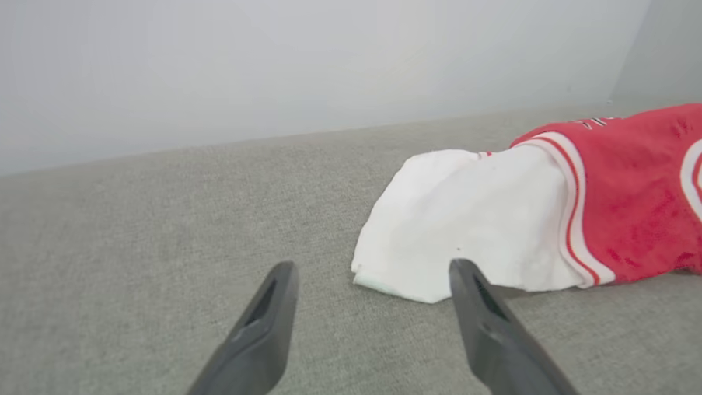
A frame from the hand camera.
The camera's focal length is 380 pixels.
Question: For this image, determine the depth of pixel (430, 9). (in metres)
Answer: 0.47

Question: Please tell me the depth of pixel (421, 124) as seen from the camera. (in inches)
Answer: 14

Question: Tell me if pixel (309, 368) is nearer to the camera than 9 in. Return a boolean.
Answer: true

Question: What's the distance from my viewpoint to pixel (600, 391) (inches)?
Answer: 6

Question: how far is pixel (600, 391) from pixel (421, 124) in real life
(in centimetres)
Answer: 25

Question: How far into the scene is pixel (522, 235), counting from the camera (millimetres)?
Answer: 184

